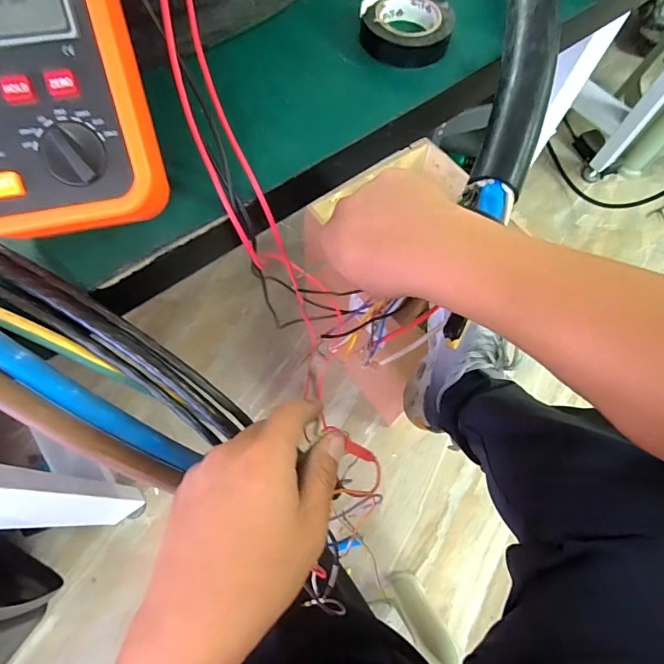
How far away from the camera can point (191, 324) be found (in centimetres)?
118.0

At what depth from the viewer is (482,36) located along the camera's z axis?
14.29 inches

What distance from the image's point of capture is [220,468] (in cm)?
20.2

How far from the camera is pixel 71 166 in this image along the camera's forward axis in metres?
0.208

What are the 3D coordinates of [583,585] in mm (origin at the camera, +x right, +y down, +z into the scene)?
(145, 147, 241)

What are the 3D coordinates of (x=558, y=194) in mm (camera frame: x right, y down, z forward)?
(734, -443, 1414)

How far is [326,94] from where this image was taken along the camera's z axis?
331mm

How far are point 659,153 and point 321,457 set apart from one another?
1757 millimetres

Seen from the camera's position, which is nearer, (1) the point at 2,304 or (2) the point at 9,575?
(1) the point at 2,304

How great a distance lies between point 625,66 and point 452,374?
6.267 feet

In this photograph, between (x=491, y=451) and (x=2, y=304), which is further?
(x=491, y=451)

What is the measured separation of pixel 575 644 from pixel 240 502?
8.47 inches

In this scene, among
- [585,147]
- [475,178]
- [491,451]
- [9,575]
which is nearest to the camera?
[475,178]

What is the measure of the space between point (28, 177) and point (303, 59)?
0.230 metres

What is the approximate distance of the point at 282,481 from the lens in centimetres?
19.7

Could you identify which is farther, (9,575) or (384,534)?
(384,534)

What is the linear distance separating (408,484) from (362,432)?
0.553 ft

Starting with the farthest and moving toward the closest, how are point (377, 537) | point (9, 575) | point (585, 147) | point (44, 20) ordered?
point (585, 147) → point (377, 537) → point (9, 575) → point (44, 20)

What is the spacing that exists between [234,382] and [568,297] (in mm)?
1034

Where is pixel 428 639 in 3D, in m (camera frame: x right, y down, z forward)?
(0.140, 0.451, 0.602)

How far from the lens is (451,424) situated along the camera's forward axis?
51.2cm

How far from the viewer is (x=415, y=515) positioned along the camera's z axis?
39.44 inches

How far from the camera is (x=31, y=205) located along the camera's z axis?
0.699 ft
